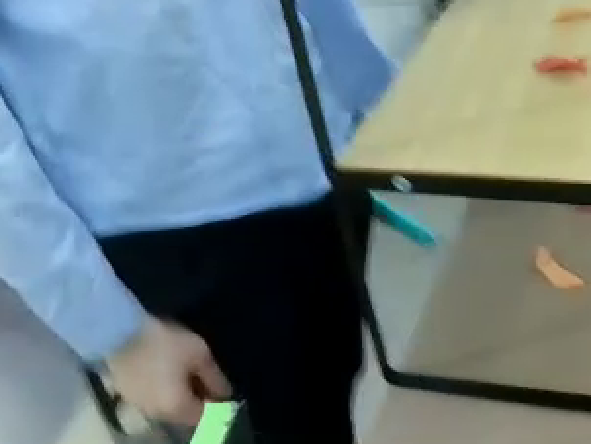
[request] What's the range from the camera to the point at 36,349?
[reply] 189.2 centimetres
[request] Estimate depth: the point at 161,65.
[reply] 50.2 centimetres
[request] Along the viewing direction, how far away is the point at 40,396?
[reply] 173.6 centimetres
